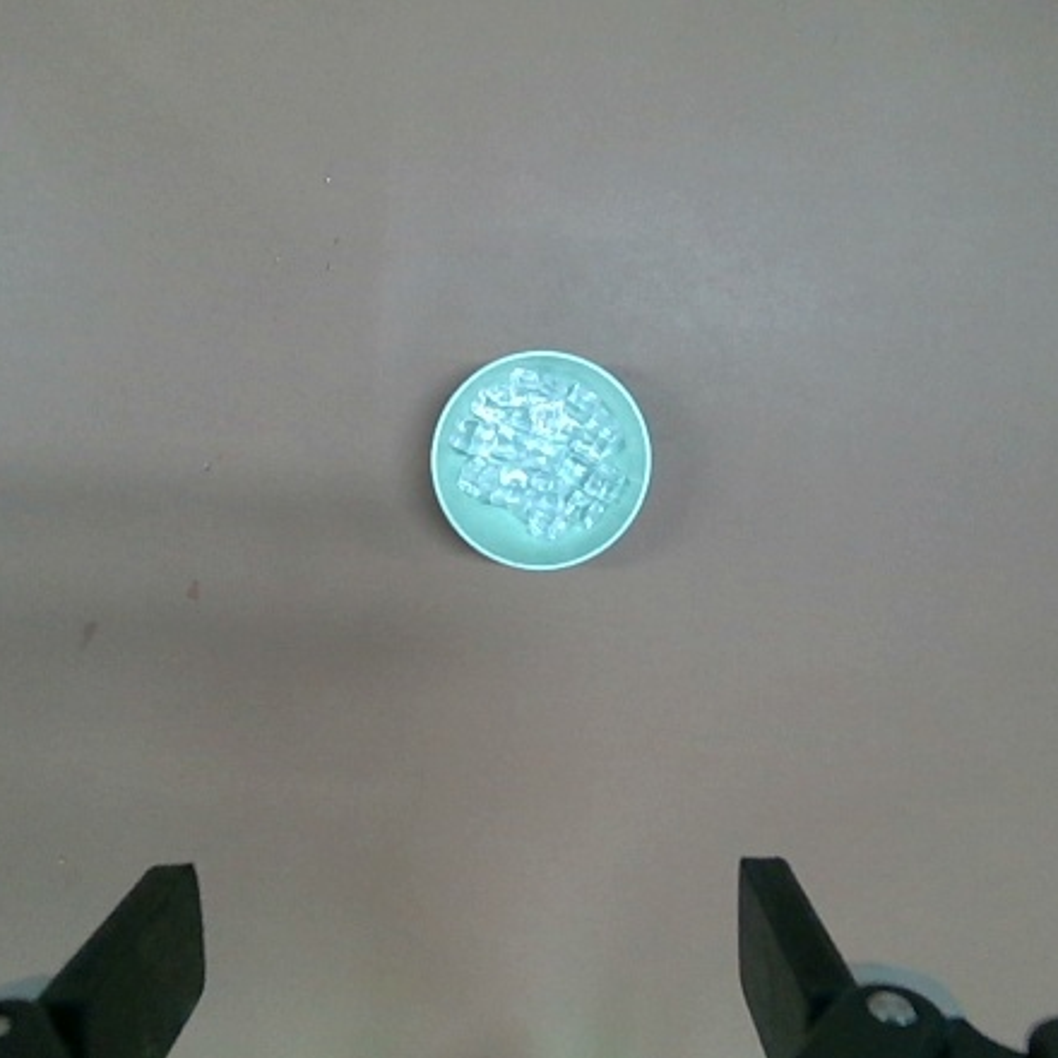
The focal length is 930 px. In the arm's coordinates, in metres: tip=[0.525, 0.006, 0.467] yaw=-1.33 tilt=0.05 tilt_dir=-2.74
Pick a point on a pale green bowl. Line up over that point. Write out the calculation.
Pale green bowl: pixel (486, 525)
Going straight down, the gripper lands at: (502, 518)
Offset right in the image: about -0.010 m
Offset up in the image: about -0.004 m
Image right, in the arm's axes = (cos(yaw), sin(yaw)) = (cos(-1.33), sin(-1.33)) = (0.238, -0.971)
Image up, in the arm's axes = (-sin(yaw), cos(yaw)) = (0.971, 0.238)
Move = offset right * image right + offset up * image up = -0.010 * (0.238, -0.971) + (-0.004) * (0.971, 0.238) = (-0.006, 0.009) m
Goal = tip + move = (0.525, 0.006) + (-0.006, 0.009) = (0.519, 0.015) m
Length of the move = sqrt((-0.006)^2 + 0.009^2) = 0.011 m
Lined up already (within 0.02 m)? 0.011 < 0.02, so yes
